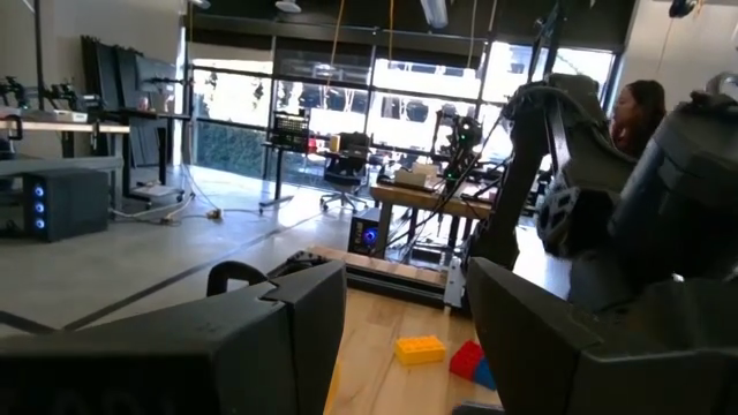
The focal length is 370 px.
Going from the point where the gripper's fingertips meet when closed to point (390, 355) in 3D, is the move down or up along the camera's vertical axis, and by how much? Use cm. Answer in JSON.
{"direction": "down", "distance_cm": 18.0}

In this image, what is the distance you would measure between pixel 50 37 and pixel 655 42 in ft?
19.525

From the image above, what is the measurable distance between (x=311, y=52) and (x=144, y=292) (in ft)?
11.344

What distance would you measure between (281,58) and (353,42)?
924 millimetres

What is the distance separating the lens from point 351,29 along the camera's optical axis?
4.428 metres

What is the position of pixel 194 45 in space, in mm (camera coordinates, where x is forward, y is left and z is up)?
(4753, 2291, 2122)

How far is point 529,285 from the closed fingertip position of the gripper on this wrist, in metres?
0.036

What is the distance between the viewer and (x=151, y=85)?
409.6 cm

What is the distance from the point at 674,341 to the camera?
14.5 cm

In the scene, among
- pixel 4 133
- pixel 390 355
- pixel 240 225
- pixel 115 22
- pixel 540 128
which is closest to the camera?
pixel 540 128

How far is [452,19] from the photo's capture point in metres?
4.247

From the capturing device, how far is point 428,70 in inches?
171.70

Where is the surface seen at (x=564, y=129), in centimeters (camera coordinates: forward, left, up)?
(34.2, -17.7, 7.5)

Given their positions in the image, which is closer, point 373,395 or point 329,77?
point 373,395

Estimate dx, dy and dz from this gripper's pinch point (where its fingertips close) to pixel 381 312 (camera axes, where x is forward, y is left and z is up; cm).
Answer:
(51.7, -0.4, -15.3)

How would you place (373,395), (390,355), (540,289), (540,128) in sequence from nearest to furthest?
(540,289), (373,395), (540,128), (390,355)

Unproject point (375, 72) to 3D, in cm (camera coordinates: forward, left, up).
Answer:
(445.4, -3.2, 165.8)

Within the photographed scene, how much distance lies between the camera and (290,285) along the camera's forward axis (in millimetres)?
82

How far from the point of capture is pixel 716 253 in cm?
17.0

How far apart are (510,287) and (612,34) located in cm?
515.6

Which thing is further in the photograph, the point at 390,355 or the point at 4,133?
the point at 4,133

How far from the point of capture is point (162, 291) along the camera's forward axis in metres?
2.186

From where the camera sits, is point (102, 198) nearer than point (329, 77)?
Yes

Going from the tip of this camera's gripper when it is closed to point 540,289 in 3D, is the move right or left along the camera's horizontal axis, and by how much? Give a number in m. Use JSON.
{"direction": "right", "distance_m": 0.027}

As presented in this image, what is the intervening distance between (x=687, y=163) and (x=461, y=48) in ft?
15.075

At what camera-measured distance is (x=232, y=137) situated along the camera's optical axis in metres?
4.814

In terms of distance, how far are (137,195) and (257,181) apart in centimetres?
152.4
